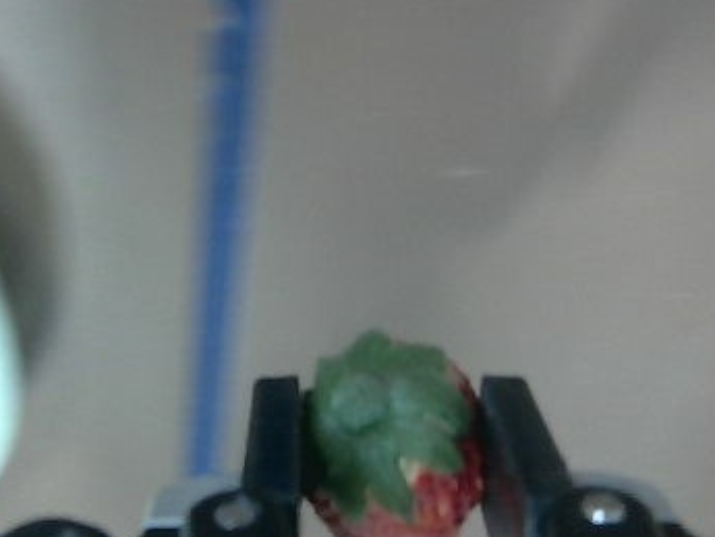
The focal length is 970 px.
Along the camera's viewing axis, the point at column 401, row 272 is 222 mm out.
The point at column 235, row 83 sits 186 mm from the camera.
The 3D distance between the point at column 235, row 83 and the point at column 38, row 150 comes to 44 mm.
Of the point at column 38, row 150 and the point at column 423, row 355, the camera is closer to the point at column 423, row 355.
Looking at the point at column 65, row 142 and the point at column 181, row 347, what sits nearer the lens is the point at column 65, row 142.
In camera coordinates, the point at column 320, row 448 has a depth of 144 mm.
